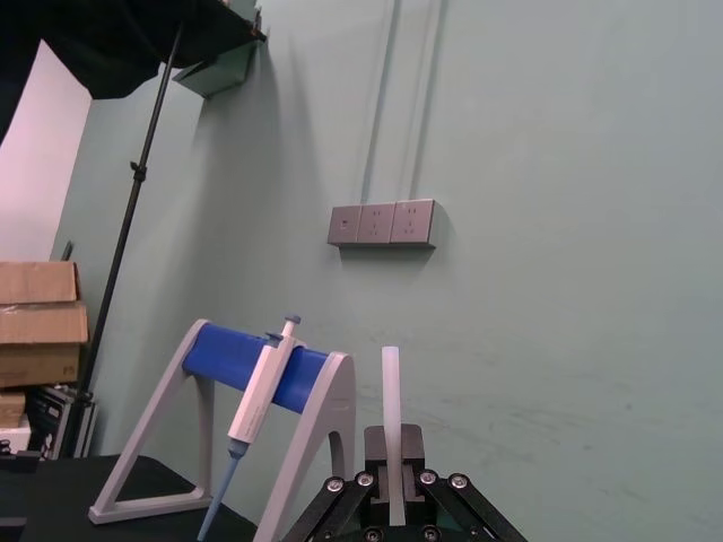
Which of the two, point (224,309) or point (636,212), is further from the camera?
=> Probably point (224,309).
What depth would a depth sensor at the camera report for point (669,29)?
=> Roughly 68.1 centimetres from the viewpoint.
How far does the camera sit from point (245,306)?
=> About 121.1 centimetres.
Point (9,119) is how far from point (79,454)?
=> Estimated: 112.5 centimetres.
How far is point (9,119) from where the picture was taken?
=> I'd say 109.8 centimetres.
